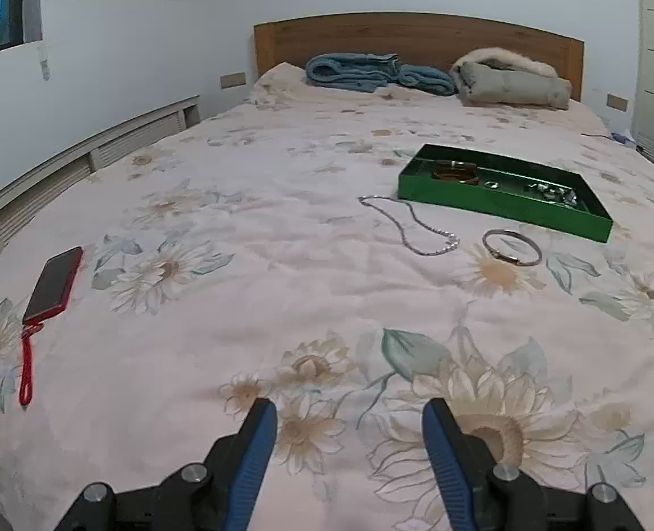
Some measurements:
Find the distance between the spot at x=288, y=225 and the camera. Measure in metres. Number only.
0.425
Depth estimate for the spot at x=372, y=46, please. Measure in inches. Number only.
64.5
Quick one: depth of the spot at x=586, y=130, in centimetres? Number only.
110.7
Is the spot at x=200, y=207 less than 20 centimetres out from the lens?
No
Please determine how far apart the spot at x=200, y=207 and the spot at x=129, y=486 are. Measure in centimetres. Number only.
41.8
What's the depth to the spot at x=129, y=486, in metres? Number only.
0.170
